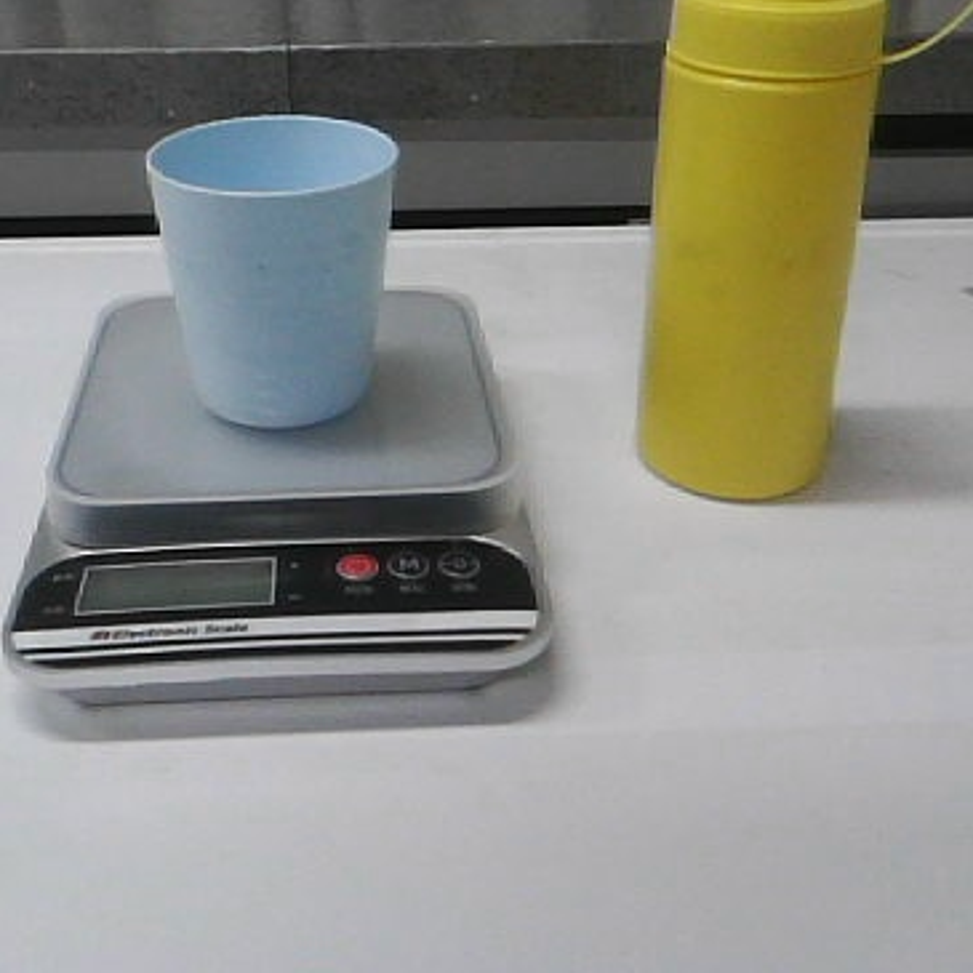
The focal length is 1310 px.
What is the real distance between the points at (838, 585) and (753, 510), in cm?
4.3
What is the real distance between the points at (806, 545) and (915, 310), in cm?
20.2
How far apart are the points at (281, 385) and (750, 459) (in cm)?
15.5
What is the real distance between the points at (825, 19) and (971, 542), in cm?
16.9
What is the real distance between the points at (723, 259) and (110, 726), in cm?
22.4
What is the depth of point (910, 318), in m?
0.564
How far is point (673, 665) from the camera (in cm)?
36.2
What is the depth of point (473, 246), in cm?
64.9
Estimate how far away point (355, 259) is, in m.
0.384
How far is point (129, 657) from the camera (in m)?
0.337
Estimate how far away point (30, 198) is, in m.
0.669
